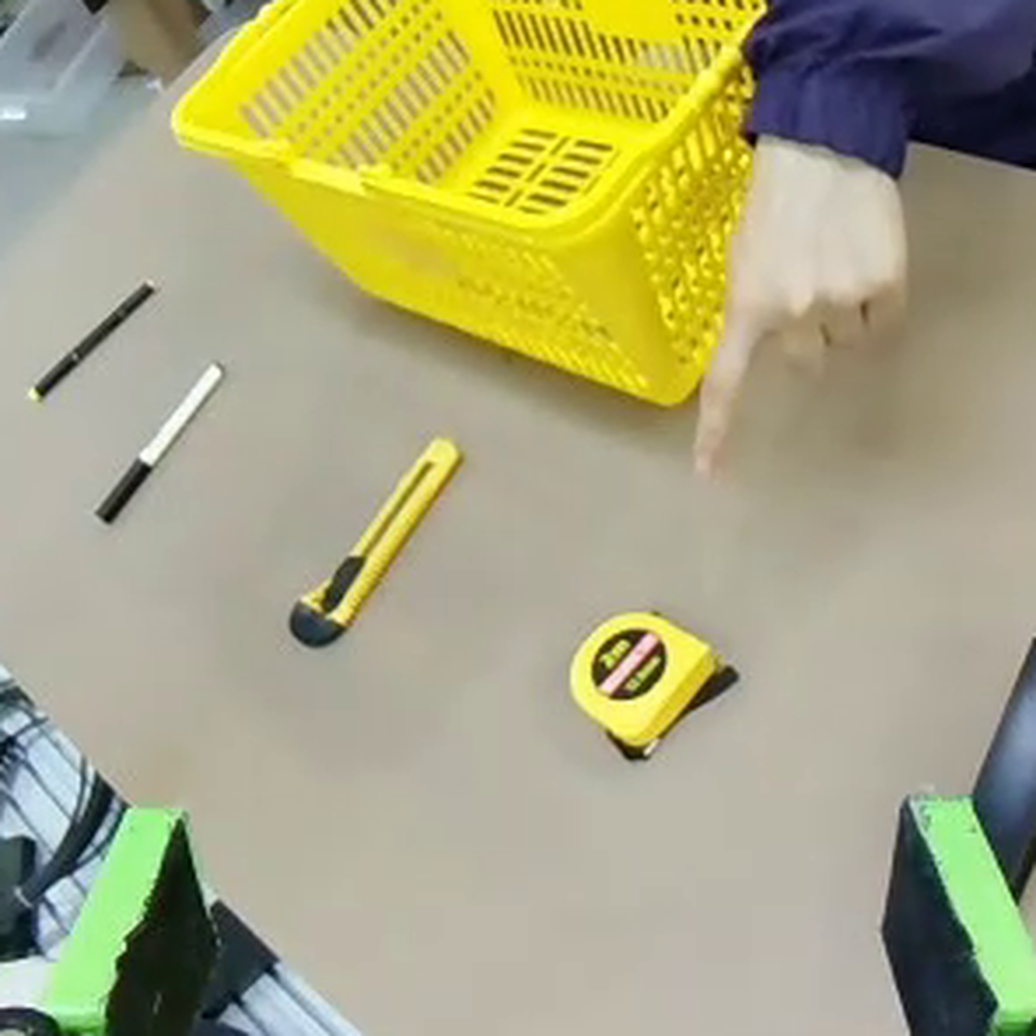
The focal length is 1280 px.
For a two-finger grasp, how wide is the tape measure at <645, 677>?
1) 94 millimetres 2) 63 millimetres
2) 63 millimetres
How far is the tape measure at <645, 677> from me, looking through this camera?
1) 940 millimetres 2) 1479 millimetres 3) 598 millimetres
3) 598 millimetres
